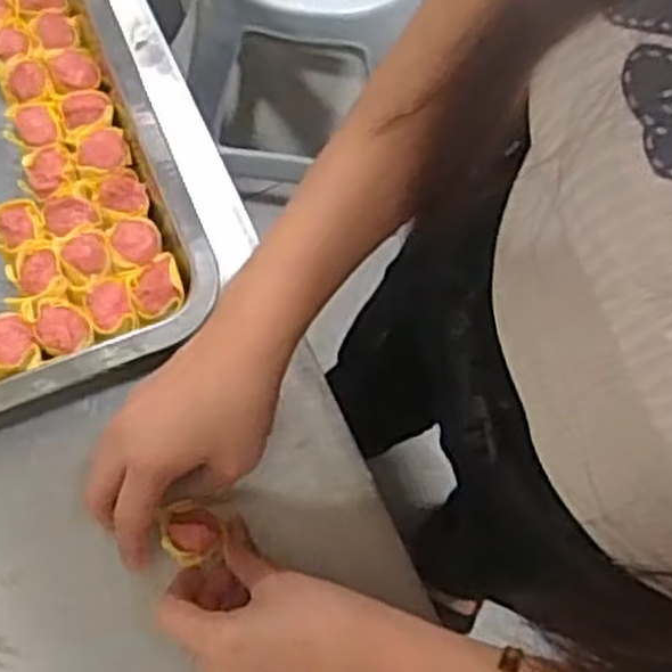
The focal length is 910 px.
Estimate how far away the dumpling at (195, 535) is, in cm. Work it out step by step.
Edge pixels: (188, 500), (188, 568)
Real span ≈ 3.6 cm
Span in the image = 568 - 500 = 68 px
Depth = focal length * real span / span in the image = 910 * 3.6 / 68 = 48.2 cm
